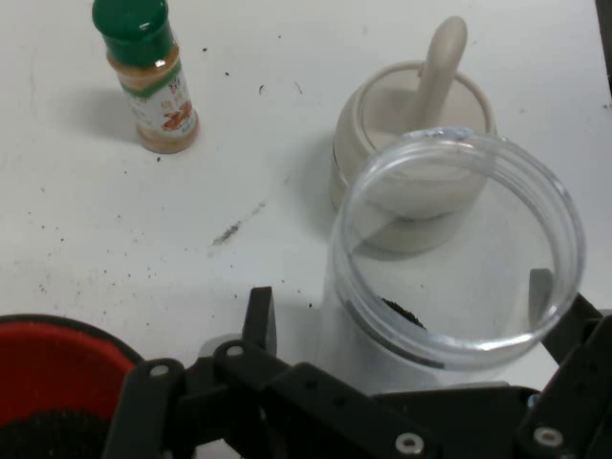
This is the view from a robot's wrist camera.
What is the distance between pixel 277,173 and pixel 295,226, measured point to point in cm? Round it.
4 centimeters.
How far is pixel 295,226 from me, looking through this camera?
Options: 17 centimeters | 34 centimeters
34 centimeters
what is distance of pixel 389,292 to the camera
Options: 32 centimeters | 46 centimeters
32 centimeters
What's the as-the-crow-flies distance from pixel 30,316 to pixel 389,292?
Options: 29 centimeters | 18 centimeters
18 centimeters
